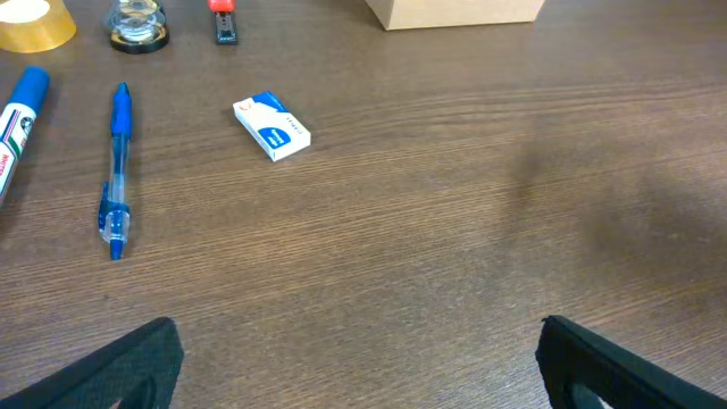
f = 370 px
How far forward, along the gripper's axis, is the yellow tape roll from the tips of the jaws?
A: 41.6 cm
B: 23.7 cm
Answer: B
Which way, up or down in its own camera frame, should the end effector shift to point directly at the yellow tape roll?
A: up
B: down
Answer: A
By how much should the gripper move forward to bring its tips level with the box @ (281, 134)?
A: 10.4 cm
B: 17.6 cm
Answer: B
To center the gripper on the box @ (281, 134), go left or right?
A: right
B: left
Answer: B
Must the jaws be moved left so they line up with the yellow tape roll?
A: Yes
B: No
Answer: A
In the wrist camera's image, what's the vertical gap between the box @ (281, 134) and the gripper's pointing direction, in cm?
Answer: Up 0.5 cm
